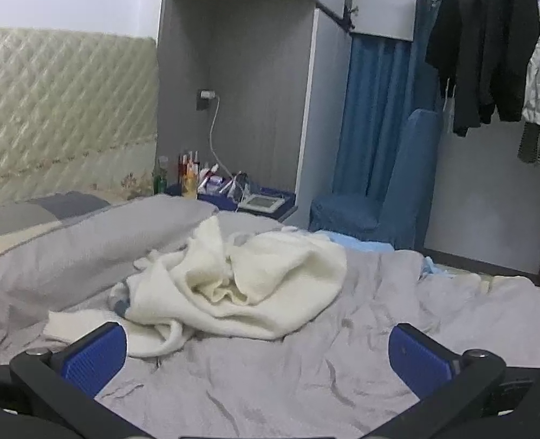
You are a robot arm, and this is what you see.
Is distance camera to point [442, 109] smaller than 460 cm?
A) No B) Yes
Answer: B) Yes
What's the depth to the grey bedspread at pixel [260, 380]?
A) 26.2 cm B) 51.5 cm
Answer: B) 51.5 cm
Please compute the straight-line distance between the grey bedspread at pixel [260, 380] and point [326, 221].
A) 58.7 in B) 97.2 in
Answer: A) 58.7 in
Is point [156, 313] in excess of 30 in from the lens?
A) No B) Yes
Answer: A) No
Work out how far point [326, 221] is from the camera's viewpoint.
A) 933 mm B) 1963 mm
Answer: B) 1963 mm
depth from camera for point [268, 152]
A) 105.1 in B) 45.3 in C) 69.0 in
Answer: C) 69.0 in
